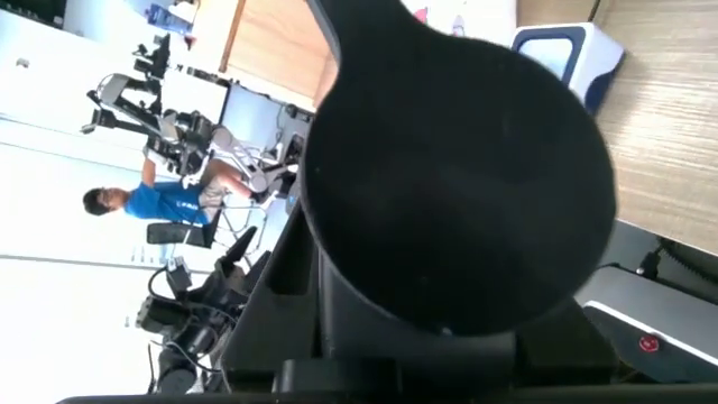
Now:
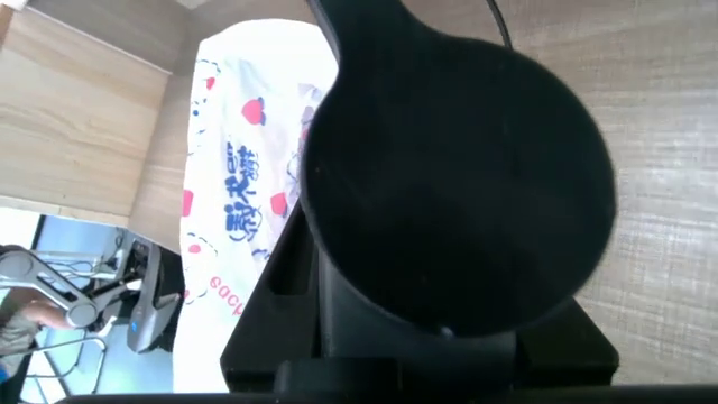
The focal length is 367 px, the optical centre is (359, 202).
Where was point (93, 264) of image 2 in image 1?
[260, 151]
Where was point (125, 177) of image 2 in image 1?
[313, 69]
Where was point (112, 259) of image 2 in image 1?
[273, 150]
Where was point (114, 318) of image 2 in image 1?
[277, 192]
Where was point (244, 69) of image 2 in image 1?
out of view
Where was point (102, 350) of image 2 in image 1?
[263, 218]
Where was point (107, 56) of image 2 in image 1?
out of view
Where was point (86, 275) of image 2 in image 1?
[258, 157]
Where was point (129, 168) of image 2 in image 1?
[316, 63]
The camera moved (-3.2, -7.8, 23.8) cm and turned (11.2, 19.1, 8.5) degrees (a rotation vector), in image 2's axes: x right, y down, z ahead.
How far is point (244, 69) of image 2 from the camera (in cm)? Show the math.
In image 1: out of view, so can't triangulate
Estimated depth ≈ 37.7 cm
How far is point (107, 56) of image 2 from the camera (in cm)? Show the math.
In image 1: out of view, so can't triangulate
Estimated depth ≈ 69.6 cm
